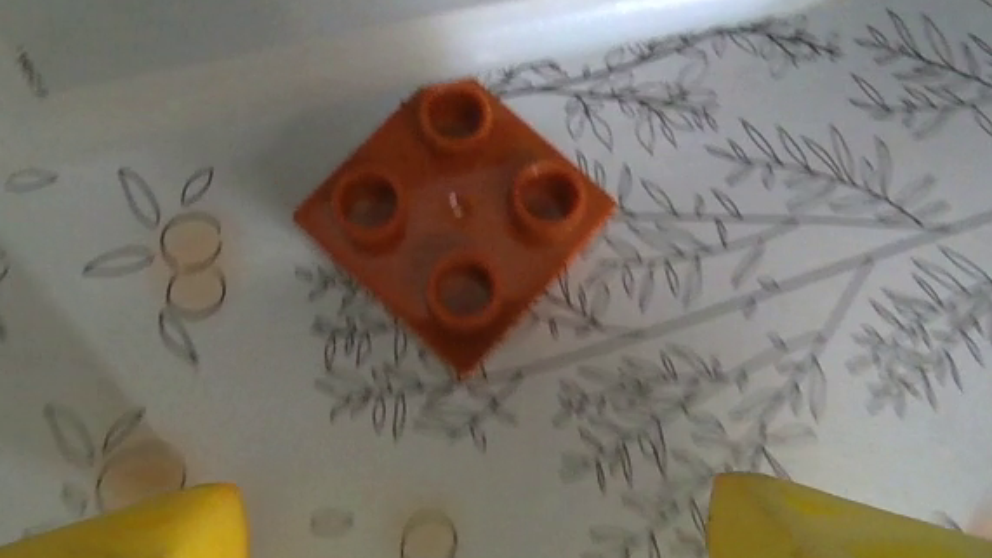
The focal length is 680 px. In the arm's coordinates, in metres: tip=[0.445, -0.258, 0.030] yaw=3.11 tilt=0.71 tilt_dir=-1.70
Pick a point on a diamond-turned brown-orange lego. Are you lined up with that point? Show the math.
Diamond-turned brown-orange lego: pixel (456, 219)
Where the gripper would land if it went straight down: (473, 508)
Gap right in the picture: about -0.003 m
Gap up in the picture: about 0.037 m
Picture right, in the arm's axes = (cos(yaw), sin(yaw)) = (cos(3.11), sin(3.11)) = (-1.000, 0.032)
Picture up, in the arm's axes = (-sin(yaw), cos(yaw)) = (-0.032, -1.000)
Move = gap right * picture right + gap up * picture up = -0.003 * (-1.000, 0.032) + 0.037 * (-0.032, -1.000) = (0.002, -0.037) m
Goal = tip + move = (0.445, -0.258) + (0.002, -0.037) = (0.447, -0.295) m
Length of the move = sqrt(0.002^2 + (-0.037)^2) = 0.037 m
Lined up (within 0.02 m)? 0.037 >= 0.02, so no
